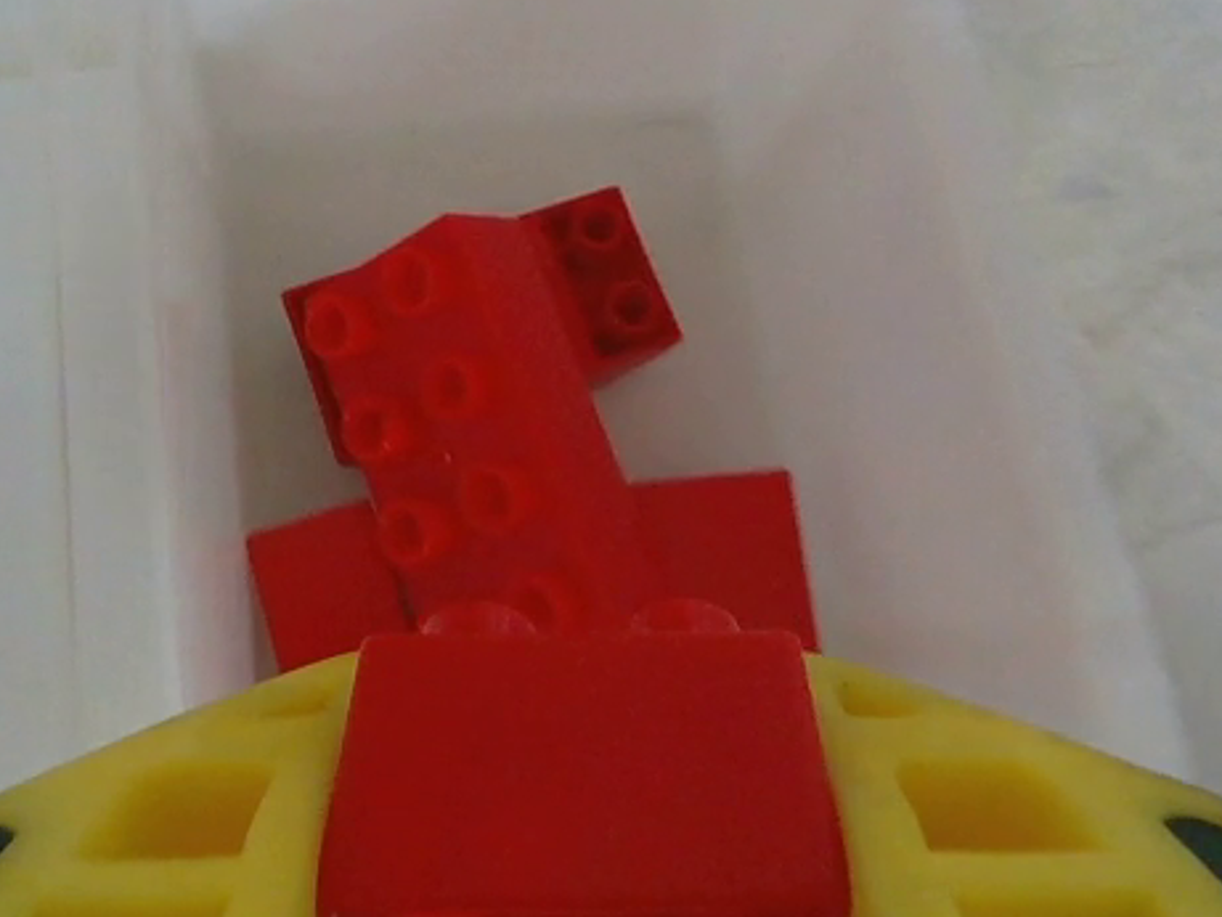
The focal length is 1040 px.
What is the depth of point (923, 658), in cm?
15.6
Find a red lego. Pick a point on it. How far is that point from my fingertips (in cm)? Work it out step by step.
Where the fingertips would meet: pixel (581, 715), depth ~ 9.3 cm
Red lego: pixel (579, 793), depth ~ 6.0 cm
Ahead = object depth - fingertip depth = 6.0 - 9.3 = -3.3 cm
Right of the fingertips ~ 0.0 cm
Down from the fingertips ~ -0.8 cm
Straight-line distance = sqrt(ahead**2 + right**2 + down**2) = sqrt((-3.3)**2 + 0.0**2 + (-0.8)**2) = 3.4 cm
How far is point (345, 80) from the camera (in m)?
0.184
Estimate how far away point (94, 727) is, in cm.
10.3
